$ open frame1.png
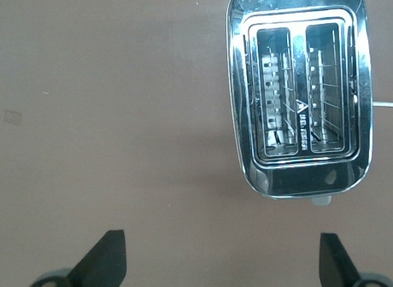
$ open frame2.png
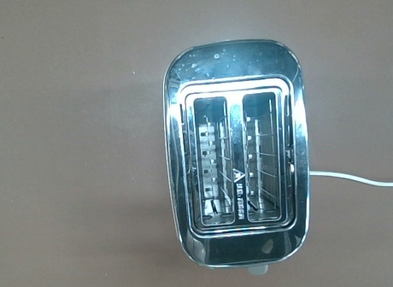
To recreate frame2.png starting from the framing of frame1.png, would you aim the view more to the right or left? right
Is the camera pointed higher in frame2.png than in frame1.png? yes
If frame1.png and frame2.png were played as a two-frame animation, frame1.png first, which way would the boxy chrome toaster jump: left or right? left
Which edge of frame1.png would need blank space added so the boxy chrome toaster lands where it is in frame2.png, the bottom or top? top
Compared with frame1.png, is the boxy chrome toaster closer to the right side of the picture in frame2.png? no
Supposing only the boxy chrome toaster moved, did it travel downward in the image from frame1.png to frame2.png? yes
